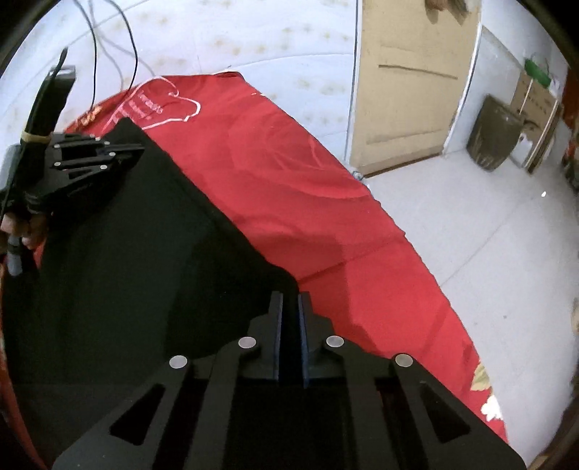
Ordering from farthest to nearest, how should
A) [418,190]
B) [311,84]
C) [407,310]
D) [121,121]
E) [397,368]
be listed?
1. [418,190]
2. [311,84]
3. [121,121]
4. [407,310]
5. [397,368]

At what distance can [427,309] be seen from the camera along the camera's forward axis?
0.114m

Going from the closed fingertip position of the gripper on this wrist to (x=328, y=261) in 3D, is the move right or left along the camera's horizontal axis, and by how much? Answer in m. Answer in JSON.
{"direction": "right", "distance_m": 0.023}

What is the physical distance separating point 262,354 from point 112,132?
397mm

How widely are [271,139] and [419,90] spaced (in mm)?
896

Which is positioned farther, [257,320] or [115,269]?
[115,269]

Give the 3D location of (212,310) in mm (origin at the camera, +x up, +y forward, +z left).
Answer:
(-36, 112, 41)

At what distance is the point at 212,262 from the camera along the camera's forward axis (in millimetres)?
127

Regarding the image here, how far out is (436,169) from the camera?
3.290ft

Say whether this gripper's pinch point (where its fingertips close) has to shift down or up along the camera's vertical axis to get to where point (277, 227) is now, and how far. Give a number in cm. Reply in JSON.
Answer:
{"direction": "up", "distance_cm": 4.6}

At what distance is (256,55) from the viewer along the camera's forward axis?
1.255ft

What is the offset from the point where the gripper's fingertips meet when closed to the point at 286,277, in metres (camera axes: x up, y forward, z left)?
(0.017, -0.005, 0.002)

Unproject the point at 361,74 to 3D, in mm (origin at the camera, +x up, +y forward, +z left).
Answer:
(528, 522, -230)

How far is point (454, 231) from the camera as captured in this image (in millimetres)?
813

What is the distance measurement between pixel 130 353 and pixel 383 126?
38.09 inches

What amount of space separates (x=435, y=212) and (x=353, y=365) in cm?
105.4

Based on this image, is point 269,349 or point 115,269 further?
point 115,269

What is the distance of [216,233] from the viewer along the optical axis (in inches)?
5.43

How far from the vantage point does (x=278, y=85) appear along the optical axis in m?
0.471

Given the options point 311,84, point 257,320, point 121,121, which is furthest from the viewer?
point 311,84

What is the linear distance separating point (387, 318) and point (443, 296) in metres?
0.046

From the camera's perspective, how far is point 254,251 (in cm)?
13.2

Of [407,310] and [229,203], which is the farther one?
[229,203]

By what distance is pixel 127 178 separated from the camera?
0.167 metres

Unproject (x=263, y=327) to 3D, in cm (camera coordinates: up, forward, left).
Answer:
(-3.4, 8.5, 1.0)

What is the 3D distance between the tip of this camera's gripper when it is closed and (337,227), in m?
0.060

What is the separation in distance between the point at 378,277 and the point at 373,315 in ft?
0.081
